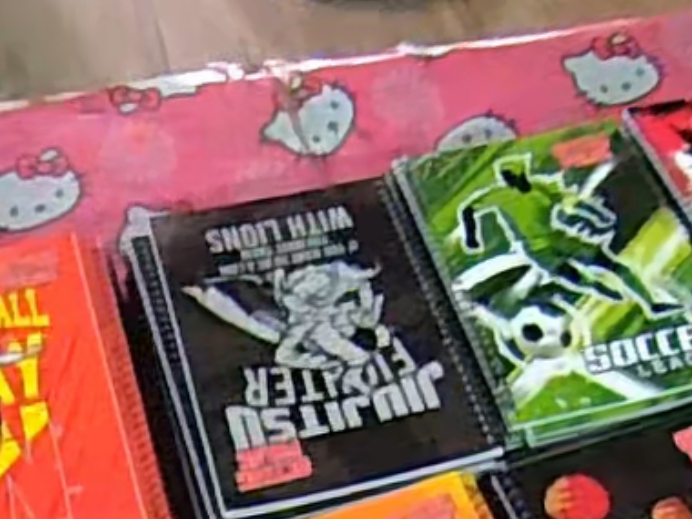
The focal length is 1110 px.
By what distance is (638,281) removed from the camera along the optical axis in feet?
2.093

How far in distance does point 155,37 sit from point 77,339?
88.9 cm

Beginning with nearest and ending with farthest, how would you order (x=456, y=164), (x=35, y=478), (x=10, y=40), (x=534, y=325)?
1. (x=35, y=478)
2. (x=534, y=325)
3. (x=456, y=164)
4. (x=10, y=40)

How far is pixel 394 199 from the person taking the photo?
663 millimetres

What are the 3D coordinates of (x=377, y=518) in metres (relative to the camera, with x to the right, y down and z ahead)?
(0.016, 0.127, 0.541)

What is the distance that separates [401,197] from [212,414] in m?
0.182

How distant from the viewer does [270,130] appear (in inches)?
36.12

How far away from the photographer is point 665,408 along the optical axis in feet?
1.938

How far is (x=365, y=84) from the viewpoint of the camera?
0.957 meters

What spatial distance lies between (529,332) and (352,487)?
13.7cm

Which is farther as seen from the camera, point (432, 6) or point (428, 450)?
point (432, 6)

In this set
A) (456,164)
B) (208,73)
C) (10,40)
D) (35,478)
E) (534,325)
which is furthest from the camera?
(10,40)

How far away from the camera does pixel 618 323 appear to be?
621 millimetres

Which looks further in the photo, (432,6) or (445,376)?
(432,6)

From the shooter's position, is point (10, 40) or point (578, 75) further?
point (10, 40)

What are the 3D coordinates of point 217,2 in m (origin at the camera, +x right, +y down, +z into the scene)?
(-0.171, -0.339, 1.485)

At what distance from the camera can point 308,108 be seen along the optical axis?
93.1 centimetres

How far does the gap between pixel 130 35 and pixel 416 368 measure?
0.928 m

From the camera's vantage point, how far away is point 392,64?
0.979 metres

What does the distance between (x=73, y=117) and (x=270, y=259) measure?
35.4cm

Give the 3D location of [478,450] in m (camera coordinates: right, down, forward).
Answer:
(0.068, 0.098, 0.569)

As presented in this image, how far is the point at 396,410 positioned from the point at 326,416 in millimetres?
36

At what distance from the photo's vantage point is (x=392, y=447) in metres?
0.566
